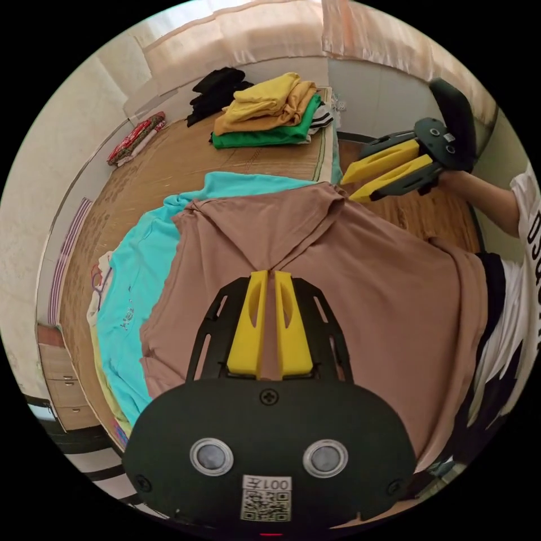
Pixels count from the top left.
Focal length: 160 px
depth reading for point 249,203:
266 mm
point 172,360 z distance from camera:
215 mm
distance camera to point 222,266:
245 mm
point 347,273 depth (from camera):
214 mm
